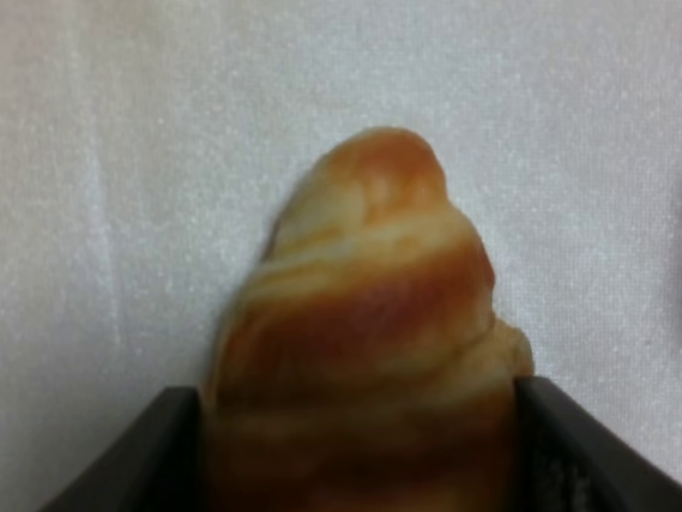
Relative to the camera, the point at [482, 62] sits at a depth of 13 cm.
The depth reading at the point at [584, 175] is 14 cm.
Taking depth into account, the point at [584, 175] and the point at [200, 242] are 7 cm apart.
